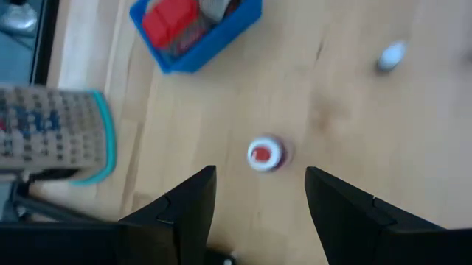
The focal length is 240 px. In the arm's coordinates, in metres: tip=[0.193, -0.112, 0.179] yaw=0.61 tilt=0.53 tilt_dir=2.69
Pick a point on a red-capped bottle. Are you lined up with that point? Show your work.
Red-capped bottle: pixel (263, 154)
Going straight down, the gripper lands at: (290, 167)
Offset right in the picture ~ -0.015 m
Offset up in the picture ~ 0.013 m
Picture right, in the arm's axes = (cos(yaw), sin(yaw)) = (cos(0.61), sin(0.61)) = (0.820, 0.573)
Picture up, in the arm's axes = (-sin(yaw), cos(yaw)) = (-0.573, 0.820)
Move = offset right * picture right + offset up * picture up = -0.015 * (0.820, 0.573) + 0.013 * (-0.573, 0.820) = (-0.020, 0.002) m
Goal = tip + move = (0.193, -0.112) + (-0.020, 0.002) = (0.173, -0.110) m
Length of the move = sqrt((-0.020)**2 + 0.002**2) = 0.02010 m
Lined up (within 0.02 m)? 0.02010 >= 0.02, so no
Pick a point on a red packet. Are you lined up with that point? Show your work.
Red packet: pixel (169, 18)
Going straight down, the gripper lands at: (290, 167)
Offset right in the picture ~ -0.118 m
Offset up in the picture ~ 0.163 m
Picture right, in the arm's axes = (cos(yaw), sin(yaw)) = (cos(0.61), sin(0.61)) = (0.820, 0.573)
Picture up, in the arm's axes = (-sin(yaw), cos(yaw)) = (-0.573, 0.820)
Move = offset right * picture right + offset up * picture up = -0.118 * (0.820, 0.573) + 0.163 * (-0.573, 0.820) = (-0.190, 0.066) m
Goal = tip + move = (0.193, -0.112) + (-0.190, 0.066) = (0.003, -0.046) m
Length of the move = sqrt((-0.190)**2 + 0.066**2) = 0.201 m
Lined up (within 0.02 m)? 0.201 >= 0.02, so no
